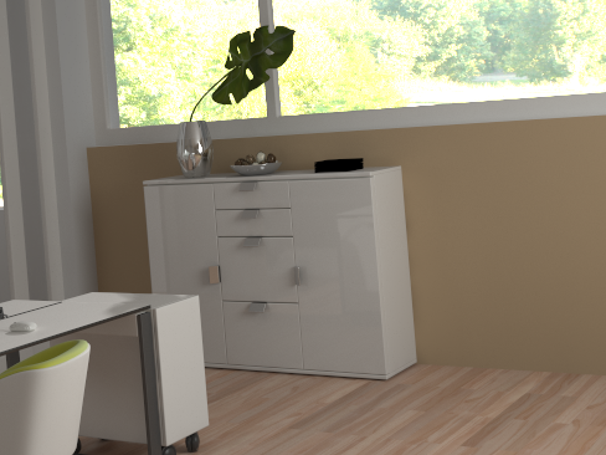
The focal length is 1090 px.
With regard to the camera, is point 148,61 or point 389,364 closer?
point 389,364

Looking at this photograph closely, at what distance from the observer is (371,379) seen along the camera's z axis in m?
5.90

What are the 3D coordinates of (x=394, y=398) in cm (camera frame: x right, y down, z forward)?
(45, 83, 551)

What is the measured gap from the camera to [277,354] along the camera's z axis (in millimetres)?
6166

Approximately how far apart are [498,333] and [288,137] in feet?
5.34

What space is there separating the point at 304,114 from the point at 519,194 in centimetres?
140

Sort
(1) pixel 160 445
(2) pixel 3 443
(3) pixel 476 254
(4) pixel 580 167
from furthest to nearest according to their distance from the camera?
(3) pixel 476 254 → (4) pixel 580 167 → (1) pixel 160 445 → (2) pixel 3 443

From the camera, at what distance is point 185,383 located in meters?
4.80

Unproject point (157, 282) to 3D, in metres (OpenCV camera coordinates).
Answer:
(-0.86, 0.32, 6.54)

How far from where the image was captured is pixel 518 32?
5694 mm

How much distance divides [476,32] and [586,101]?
27.7 inches

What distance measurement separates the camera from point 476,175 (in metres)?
5.82

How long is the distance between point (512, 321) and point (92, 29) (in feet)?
11.0

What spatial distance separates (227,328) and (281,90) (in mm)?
1429

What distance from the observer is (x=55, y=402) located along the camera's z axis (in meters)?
3.20

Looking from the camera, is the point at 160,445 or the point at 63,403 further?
the point at 160,445

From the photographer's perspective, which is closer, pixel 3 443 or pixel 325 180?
pixel 3 443

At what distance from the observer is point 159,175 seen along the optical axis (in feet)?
22.6

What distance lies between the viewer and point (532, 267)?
18.8 ft

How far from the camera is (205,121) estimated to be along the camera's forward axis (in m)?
6.43

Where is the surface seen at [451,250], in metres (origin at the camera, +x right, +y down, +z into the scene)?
(0.80, 0.12, 5.95)

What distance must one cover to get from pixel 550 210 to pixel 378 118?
1124 millimetres

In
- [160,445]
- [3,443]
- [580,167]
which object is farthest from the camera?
[580,167]
